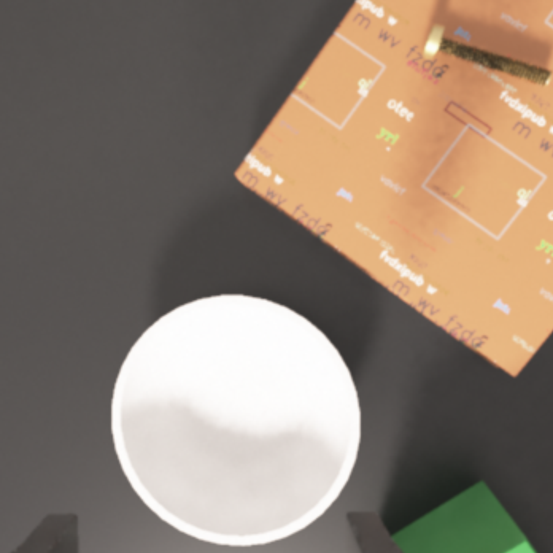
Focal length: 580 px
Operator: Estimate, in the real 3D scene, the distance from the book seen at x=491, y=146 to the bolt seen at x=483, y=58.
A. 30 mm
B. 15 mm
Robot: A
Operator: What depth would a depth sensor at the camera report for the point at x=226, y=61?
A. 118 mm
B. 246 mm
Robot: B
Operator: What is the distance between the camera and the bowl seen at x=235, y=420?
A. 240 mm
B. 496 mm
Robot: A
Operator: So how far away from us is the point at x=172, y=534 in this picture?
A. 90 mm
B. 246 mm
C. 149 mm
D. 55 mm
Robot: B
